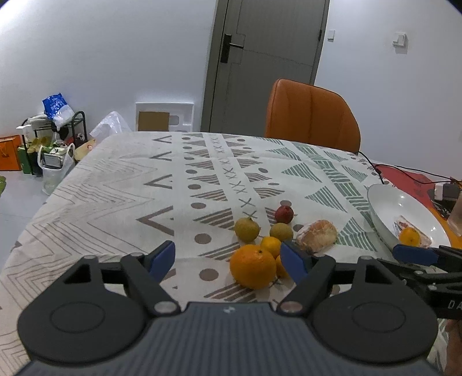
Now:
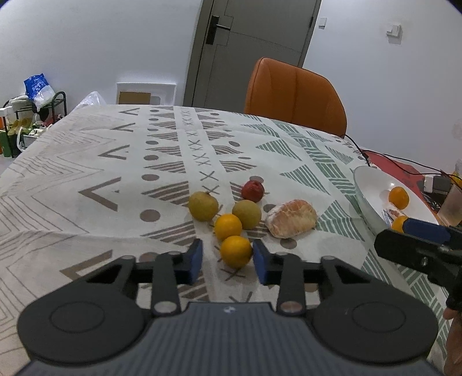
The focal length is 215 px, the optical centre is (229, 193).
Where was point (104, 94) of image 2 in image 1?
[123, 114]
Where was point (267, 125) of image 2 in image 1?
[289, 149]
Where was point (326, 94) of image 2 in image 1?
[339, 110]
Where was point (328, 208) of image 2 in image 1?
[346, 224]
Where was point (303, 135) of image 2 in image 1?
[321, 156]
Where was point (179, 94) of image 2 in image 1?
[197, 113]
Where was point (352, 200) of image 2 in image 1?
[366, 215]
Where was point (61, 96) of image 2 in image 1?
[80, 115]
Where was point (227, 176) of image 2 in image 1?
[262, 202]
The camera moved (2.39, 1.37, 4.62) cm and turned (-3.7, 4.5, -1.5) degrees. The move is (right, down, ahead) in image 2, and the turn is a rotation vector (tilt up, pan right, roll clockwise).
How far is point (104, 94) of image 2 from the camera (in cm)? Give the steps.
In image 1: (123, 114)
Lens distortion: too large to triangulate
Estimated depth ≈ 132.3 cm
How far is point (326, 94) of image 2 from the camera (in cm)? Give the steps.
In image 1: (339, 110)
Lens distortion: too large to triangulate
Estimated depth ≈ 74.9 cm
